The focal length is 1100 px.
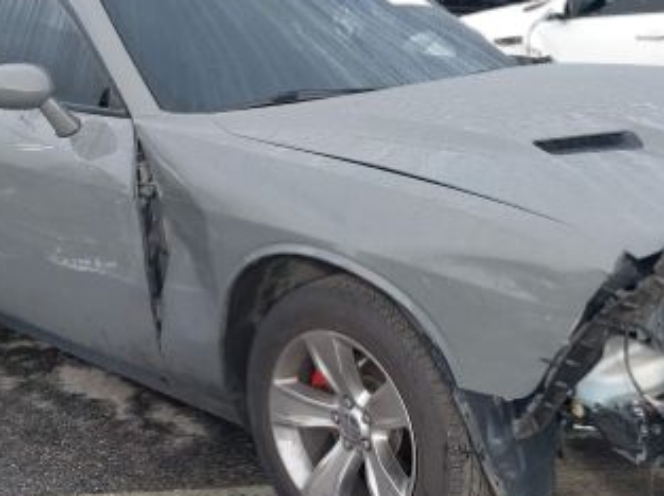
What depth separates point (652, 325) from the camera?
2685 millimetres

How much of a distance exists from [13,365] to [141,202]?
5.65ft

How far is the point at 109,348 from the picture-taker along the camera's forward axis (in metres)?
3.67

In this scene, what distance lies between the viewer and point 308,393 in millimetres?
3084

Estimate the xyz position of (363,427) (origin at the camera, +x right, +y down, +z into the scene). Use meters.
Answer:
(0.09, 0.49, 2.95)

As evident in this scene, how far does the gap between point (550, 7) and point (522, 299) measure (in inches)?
245

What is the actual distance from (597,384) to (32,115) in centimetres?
214

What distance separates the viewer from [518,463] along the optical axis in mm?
2642

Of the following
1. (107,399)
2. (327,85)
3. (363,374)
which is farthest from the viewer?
(107,399)

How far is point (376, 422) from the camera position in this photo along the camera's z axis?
2.92m

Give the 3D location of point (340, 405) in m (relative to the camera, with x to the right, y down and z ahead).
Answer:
(0.02, 0.43, 3.00)

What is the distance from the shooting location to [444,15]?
4511mm

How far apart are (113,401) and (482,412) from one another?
2.09 m

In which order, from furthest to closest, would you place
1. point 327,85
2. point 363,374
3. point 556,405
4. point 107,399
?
1. point 107,399
2. point 327,85
3. point 363,374
4. point 556,405

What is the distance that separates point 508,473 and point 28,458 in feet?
6.40

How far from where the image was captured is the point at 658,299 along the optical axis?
2427 millimetres

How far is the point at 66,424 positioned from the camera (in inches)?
163

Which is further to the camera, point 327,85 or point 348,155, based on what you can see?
point 327,85

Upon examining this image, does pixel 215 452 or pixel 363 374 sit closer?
pixel 363 374

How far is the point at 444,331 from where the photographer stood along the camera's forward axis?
257 cm

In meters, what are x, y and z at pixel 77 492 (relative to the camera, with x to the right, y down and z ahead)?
(-0.83, 0.80, 3.62)

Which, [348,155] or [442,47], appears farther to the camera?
[442,47]

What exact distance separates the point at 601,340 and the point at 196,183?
4.20 feet
